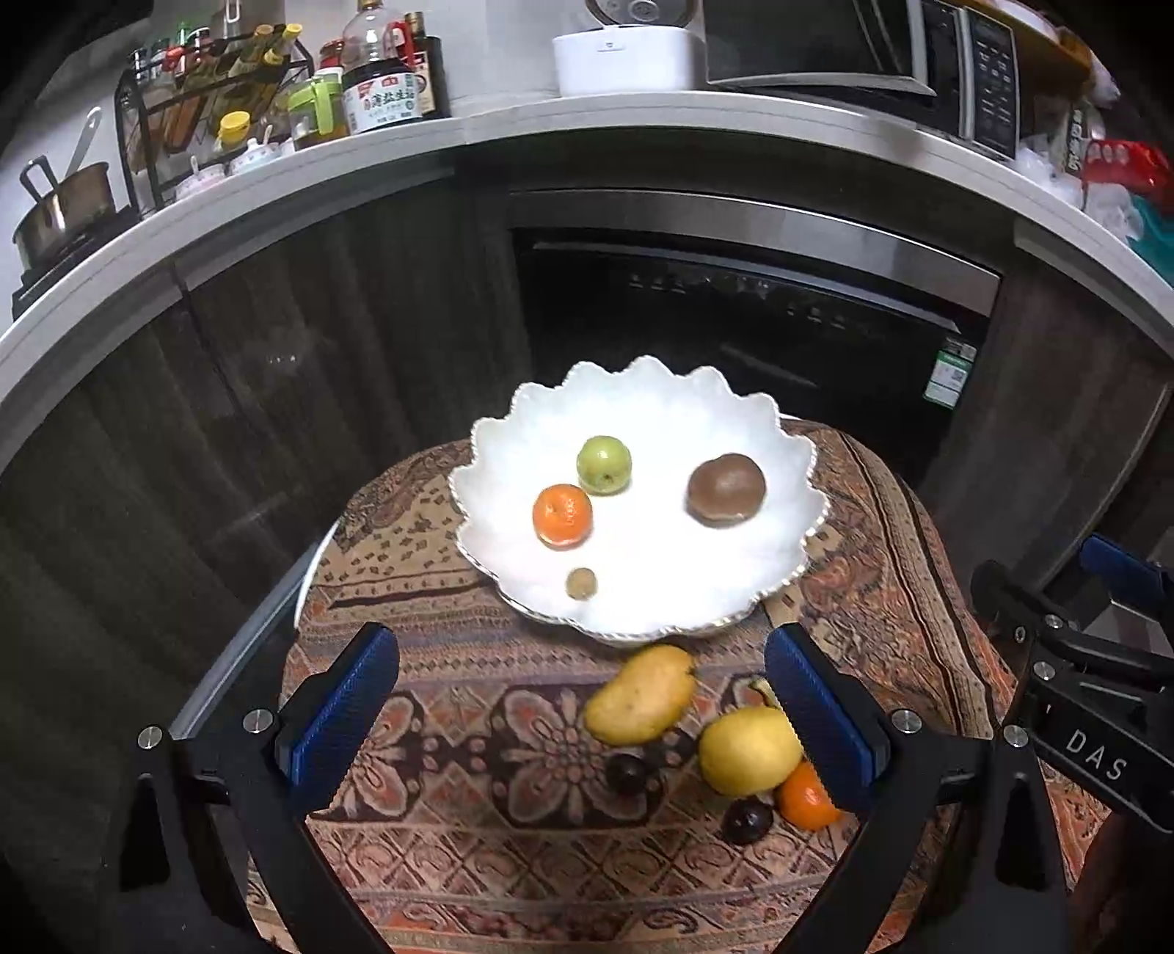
Width of the green apple located at (604, 464) greater than 3 inches?
A. No
B. Yes
A.
Of the two, the dark oven located at (734, 323) and the small brown fruit located at (582, 583), which one is farther back?
A. the small brown fruit
B. the dark oven
B.
Say which is more distant from the camera: the brown round fruit located at (726, 489) or the lemon located at (744, 748).
A. the lemon
B. the brown round fruit
B.
As seen in the photo, which lies farther from the camera: the mango located at (639, 696) or the counter located at (514, 124)?
A. the mango
B. the counter
B.
